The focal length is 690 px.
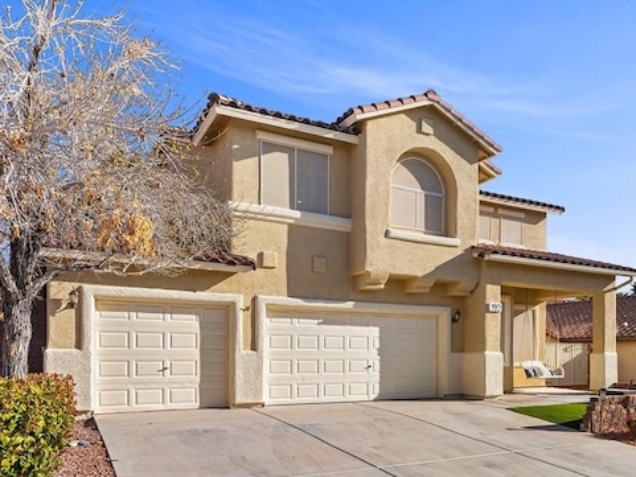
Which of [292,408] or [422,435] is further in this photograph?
[292,408]

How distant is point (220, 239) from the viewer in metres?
15.2

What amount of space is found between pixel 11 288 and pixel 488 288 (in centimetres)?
1229

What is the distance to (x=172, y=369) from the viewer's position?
14683 millimetres

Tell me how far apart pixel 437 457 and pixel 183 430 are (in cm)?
449

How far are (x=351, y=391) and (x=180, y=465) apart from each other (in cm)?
780

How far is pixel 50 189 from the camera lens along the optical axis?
372 inches

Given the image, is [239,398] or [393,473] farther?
[239,398]

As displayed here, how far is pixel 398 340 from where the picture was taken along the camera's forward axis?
17.9 metres

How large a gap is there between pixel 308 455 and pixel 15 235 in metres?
5.29

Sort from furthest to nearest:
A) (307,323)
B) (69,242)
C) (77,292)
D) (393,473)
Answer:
(307,323) → (77,292) → (69,242) → (393,473)

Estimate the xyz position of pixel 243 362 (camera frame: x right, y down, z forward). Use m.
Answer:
(-1.63, 2.74, 15.26)

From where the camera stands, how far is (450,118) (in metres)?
18.0

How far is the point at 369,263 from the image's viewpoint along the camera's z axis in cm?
1646

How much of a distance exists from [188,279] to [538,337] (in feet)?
44.2

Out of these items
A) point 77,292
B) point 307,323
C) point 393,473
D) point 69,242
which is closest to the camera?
point 393,473

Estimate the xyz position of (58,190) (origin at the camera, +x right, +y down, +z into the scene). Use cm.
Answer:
(-359, -66, 967)

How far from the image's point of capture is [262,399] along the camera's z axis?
15476mm

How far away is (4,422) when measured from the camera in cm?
658

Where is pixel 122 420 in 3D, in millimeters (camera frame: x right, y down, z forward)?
(-3667, 3423, 13094)

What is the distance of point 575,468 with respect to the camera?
10439 millimetres

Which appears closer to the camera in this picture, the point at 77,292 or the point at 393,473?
the point at 393,473

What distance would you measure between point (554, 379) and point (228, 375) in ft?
47.0
